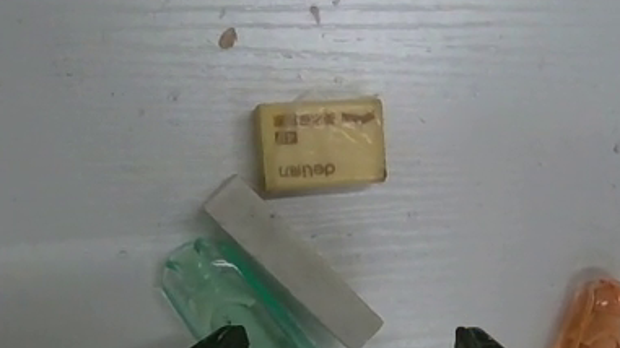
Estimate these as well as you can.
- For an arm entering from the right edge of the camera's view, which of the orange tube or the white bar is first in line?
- the orange tube
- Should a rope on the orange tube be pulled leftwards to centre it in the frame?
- yes
